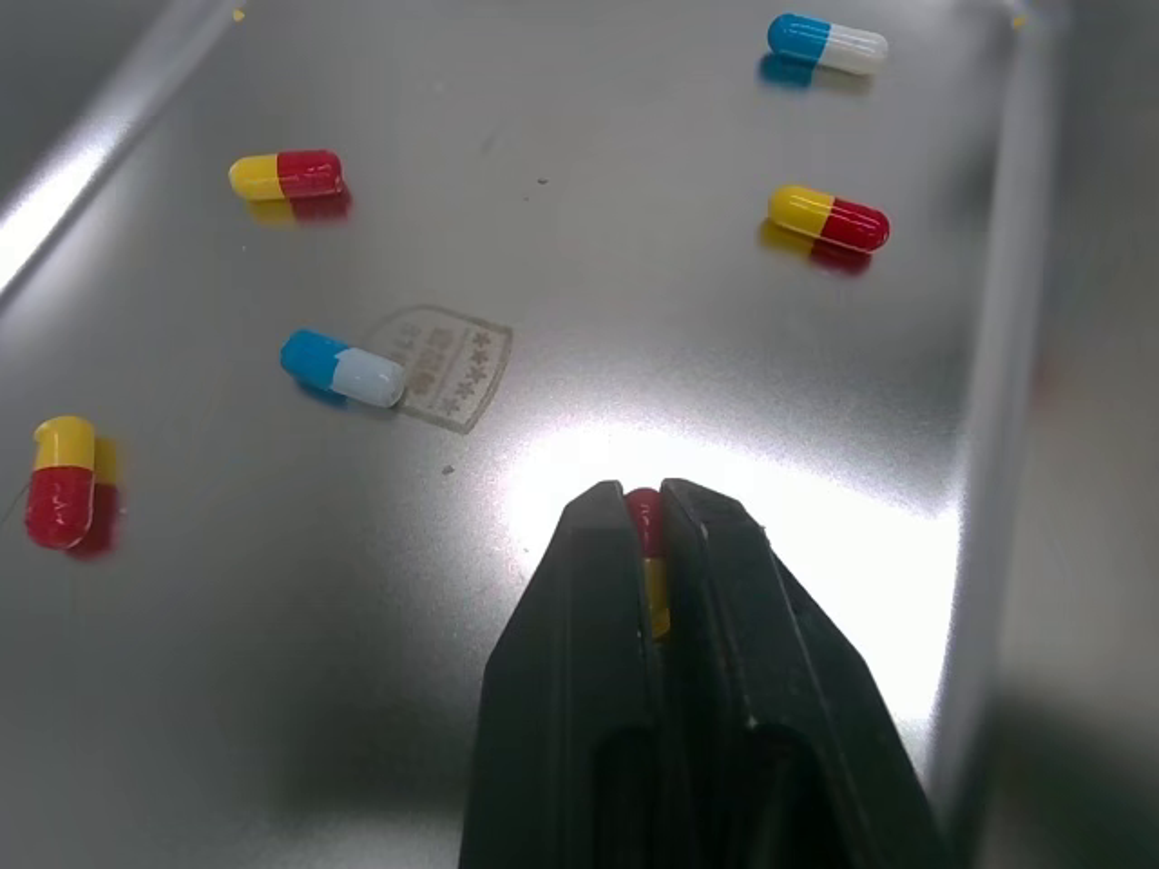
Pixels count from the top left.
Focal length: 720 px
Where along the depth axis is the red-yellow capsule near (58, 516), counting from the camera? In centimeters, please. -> Approximately 9.9 centimeters.
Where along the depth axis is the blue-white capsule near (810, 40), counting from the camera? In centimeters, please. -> Approximately 13.8 centimeters.
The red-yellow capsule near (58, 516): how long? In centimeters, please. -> I'd guess 2.0 centimeters.
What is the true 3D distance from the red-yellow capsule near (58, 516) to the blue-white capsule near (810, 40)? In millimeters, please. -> They're about 153 millimeters apart.
